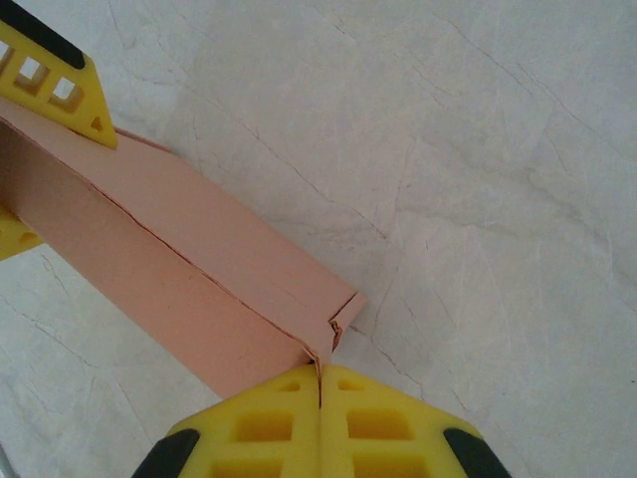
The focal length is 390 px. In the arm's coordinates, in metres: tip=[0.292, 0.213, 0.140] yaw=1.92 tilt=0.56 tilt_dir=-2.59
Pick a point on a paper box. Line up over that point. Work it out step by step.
Paper box: pixel (199, 260)
Spot straight below the gripper: (347, 323)
Error right in the image ≈ -0.032 m
Error up in the image ≈ 0.031 m
Image right, in the arm's axes = (cos(yaw), sin(yaw)) = (cos(1.92), sin(1.92)) = (-0.342, 0.940)
Image up, in the arm's axes = (-sin(yaw), cos(yaw)) = (-0.940, -0.342)
Move = error right * image right + error up * image up = -0.032 * (-0.342, 0.940) + 0.031 * (-0.940, -0.342) = (-0.018, -0.041) m
New position = tip + move = (0.292, 0.213) + (-0.018, -0.041) = (0.274, 0.172) m
Length of the move = sqrt((-0.018)^2 + (-0.041)^2) = 0.045 m
Lined up already (within 0.02 m)? 0.045 >= 0.02, so no
